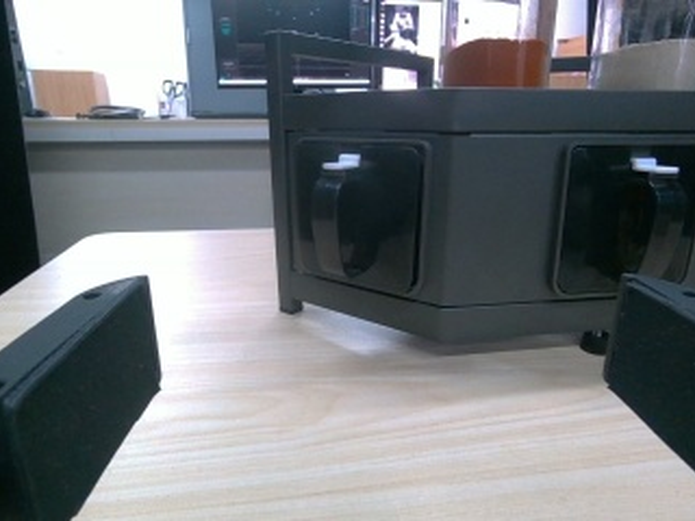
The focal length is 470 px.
Query: If you stretched a string from the dark grey six-sided rack @ (515, 218) straight to the point at (200, 189), how long would it be in cm? Use a full sentence.
Result: The vector from the dark grey six-sided rack @ (515, 218) to the point at (200, 189) has a length of 148.4 centimeters.
Query: Determine whether the point at (207, 344) is positioned farther from the camera than the point at (370, 35). True or false?
Result: False.
Query: What's the distance from my viewpoint to the point at (96, 202) in cm? Use a full sentence.
Result: Seen from the camera, the point at (96, 202) lies at a depth of 151.7 centimeters.
Query: Check if the dark grey six-sided rack @ (515, 218) is closer to camera than the point at (233, 463). True or false?
Result: False.
Query: Between the point at (600, 122) and the point at (200, 189), which is further from where the shot was taken? Use a full sentence.
Result: Of the pair the point at (200, 189) and the point at (600, 122), the one farther out is the point at (200, 189).
